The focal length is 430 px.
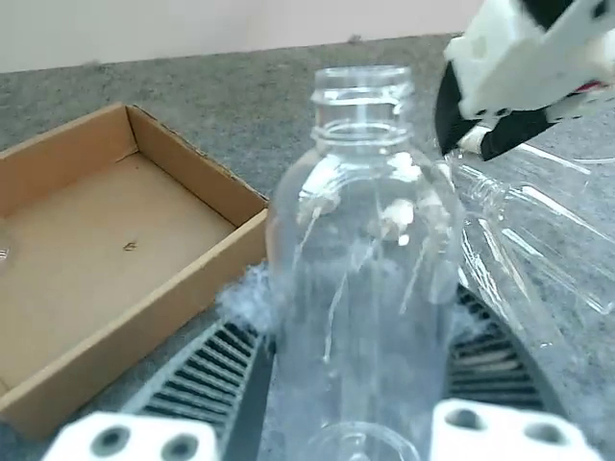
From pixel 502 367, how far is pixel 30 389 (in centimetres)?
17.4

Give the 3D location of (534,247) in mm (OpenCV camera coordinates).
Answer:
(152, 12, 291)

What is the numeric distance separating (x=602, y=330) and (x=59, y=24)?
476 millimetres

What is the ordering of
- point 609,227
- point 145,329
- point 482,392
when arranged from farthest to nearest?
1. point 609,227
2. point 145,329
3. point 482,392

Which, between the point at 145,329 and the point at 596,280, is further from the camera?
the point at 596,280

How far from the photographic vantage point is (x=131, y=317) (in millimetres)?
196

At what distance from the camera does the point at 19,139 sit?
1.103 feet

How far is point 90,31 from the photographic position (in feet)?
1.291

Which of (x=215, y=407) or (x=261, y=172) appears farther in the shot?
(x=261, y=172)

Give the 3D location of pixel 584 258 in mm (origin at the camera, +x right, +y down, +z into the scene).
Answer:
(183, 19, 286)

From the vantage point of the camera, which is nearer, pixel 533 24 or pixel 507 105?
pixel 533 24

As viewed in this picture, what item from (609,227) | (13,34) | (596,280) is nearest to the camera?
(596,280)

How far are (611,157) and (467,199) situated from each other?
0.486 feet

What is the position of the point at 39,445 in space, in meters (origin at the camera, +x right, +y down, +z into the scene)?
(-0.121, 0.098, 0.196)

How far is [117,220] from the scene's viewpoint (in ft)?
0.933

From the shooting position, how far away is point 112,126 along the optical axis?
0.996 feet

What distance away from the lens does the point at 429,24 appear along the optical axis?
19.07 inches

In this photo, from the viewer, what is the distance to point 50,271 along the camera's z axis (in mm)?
256

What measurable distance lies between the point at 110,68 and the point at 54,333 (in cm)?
27.8

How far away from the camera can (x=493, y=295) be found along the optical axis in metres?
0.263

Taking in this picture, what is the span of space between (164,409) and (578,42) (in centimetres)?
19.6

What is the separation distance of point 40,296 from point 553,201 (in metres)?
0.346

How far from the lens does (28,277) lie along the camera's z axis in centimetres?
25.3
